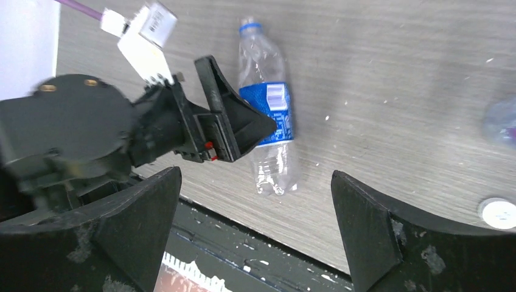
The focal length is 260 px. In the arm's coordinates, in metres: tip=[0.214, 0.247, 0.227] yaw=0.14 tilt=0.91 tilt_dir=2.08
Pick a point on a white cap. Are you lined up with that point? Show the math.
White cap: at (497, 209)
Going straight down, the gripper lands at: (327, 151)
Error right in the image ≈ 0.174 m
Error up in the image ≈ -0.053 m
Image right, in the arm's axes = (cos(yaw), sin(yaw)) = (cos(0.14), sin(0.14)) = (0.990, 0.140)
Image up, in the arm's axes = (-sin(yaw), cos(yaw)) = (-0.140, 0.990)
Move = error right · image right + error up · image up = 0.174 · (0.990, 0.140) + (-0.053) · (-0.140, 0.990) = (0.180, -0.028) m
Target = tip + move = (0.214, 0.247) + (0.180, -0.028) = (0.394, 0.219) m
Length of the move = √(0.180² + (-0.028)²) = 0.182 m
Lined up (within 0.02 m)? 0.182 ≥ 0.02, so no
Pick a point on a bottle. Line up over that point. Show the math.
Bottle: at (262, 76)
Going straight down, the gripper lands at: (327, 151)
Error right in the image ≈ -0.085 m
Error up in the image ≈ 0.101 m
Image right, in the arm's axes = (cos(yaw), sin(yaw)) = (cos(0.14), sin(0.14)) = (0.990, 0.140)
Image up, in the arm's axes = (-sin(yaw), cos(yaw)) = (-0.140, 0.990)
Move = error right · image right + error up · image up = -0.085 · (0.990, 0.140) + 0.101 · (-0.140, 0.990) = (-0.098, 0.088) m
Target = tip + move = (0.214, 0.247) + (-0.098, 0.088) = (0.116, 0.335) m
Length of the move = √((-0.098)² + 0.088²) = 0.132 m
Already lined up (within 0.02 m)? 0.132 ≥ 0.02, so no
